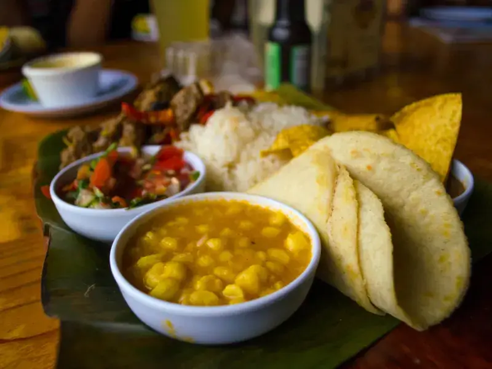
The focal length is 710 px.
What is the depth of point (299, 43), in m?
0.64
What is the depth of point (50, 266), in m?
0.39
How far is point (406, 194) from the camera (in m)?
0.37
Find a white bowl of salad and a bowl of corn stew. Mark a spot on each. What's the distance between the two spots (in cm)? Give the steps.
White bowl of salad: pixel (122, 187), depth ≈ 45.9 cm
Bowl of corn stew: pixel (216, 266), depth ≈ 36.3 cm
Difference across the image ≈ 7.7 cm
Depth difference = 45.9 - 36.3 = 9.6 cm
Straight-line distance = √(difference across the image² + depth difference²) = √(7.7² + 9.6²) = 12.3 cm
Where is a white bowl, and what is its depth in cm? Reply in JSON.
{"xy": [216, 315], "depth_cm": 33.1}
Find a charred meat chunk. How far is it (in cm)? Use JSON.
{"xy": [186, 104], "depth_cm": 54.0}
